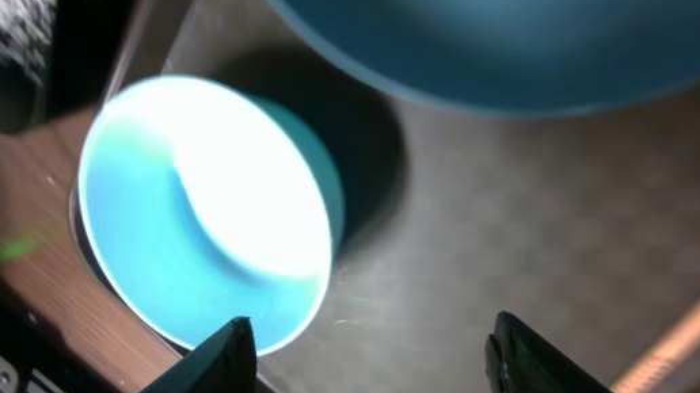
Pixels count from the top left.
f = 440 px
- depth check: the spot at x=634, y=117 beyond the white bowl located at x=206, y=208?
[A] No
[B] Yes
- A
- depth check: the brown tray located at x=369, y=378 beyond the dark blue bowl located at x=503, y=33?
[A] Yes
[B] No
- A
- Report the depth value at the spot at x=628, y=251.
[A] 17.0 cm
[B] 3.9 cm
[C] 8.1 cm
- A
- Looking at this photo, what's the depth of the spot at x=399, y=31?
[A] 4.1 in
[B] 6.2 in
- B
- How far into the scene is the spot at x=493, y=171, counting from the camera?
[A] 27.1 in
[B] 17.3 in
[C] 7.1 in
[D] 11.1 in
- C
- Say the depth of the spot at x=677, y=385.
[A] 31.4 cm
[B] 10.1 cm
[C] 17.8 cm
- C
